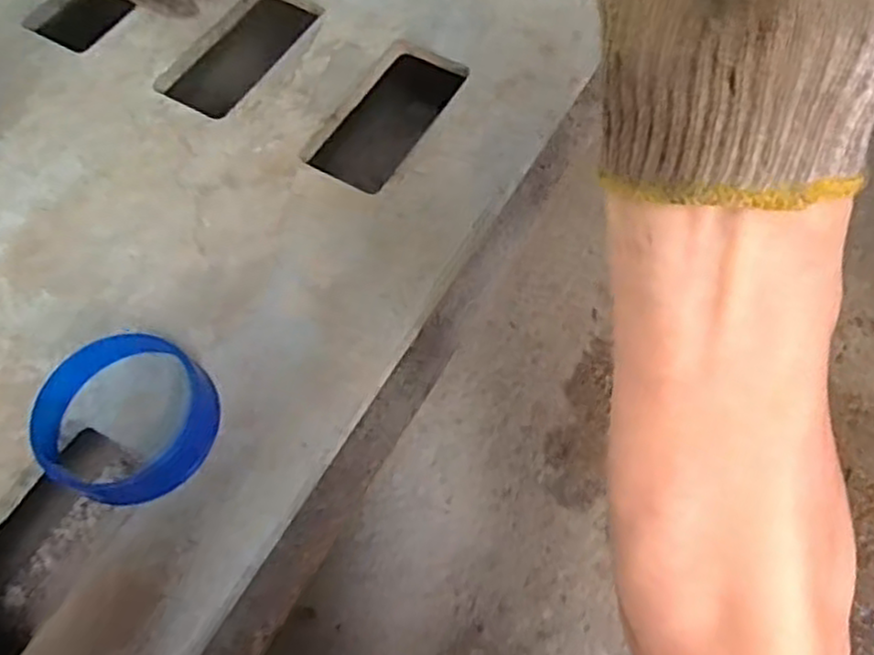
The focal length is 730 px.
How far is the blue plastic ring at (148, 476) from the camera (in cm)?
34.0
